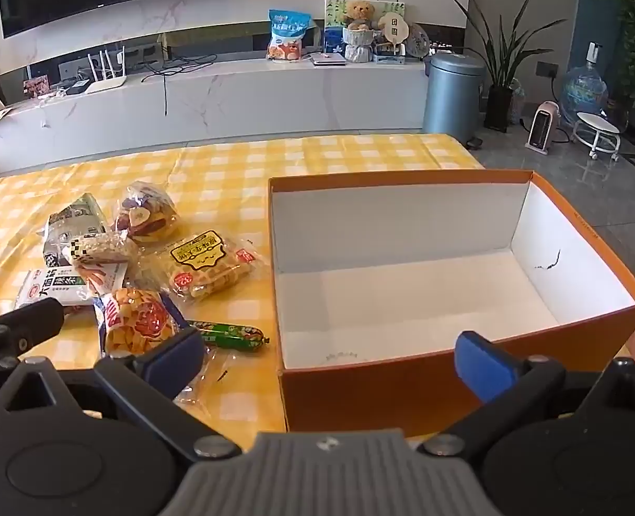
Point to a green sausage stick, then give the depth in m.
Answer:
(233, 337), 0.329 m

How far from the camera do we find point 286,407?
206mm

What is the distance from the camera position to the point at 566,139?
1728 millimetres

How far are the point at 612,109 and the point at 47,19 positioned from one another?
3003 mm

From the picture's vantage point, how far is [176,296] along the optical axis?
37.8cm

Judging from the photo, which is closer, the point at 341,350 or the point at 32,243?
the point at 341,350

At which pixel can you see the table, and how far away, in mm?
(233,169), 598 mm

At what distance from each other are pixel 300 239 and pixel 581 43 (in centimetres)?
233.2

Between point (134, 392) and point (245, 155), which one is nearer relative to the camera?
point (134, 392)

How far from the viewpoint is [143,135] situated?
1550 millimetres

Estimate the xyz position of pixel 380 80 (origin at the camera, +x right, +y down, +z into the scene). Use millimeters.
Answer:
(267, -763, 1551)

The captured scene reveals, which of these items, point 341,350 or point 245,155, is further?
point 245,155

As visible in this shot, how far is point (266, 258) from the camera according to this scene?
43.9cm

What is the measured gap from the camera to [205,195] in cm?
54.1

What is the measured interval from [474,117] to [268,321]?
149.8 centimetres

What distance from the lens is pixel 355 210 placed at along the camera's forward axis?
381 mm

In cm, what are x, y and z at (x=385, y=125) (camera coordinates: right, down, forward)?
(30.5, -59.8, 168.1)

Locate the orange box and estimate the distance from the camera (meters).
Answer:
[447, 286], 0.401 meters

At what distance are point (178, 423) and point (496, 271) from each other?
0.417 m

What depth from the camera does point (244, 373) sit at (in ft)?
1.056
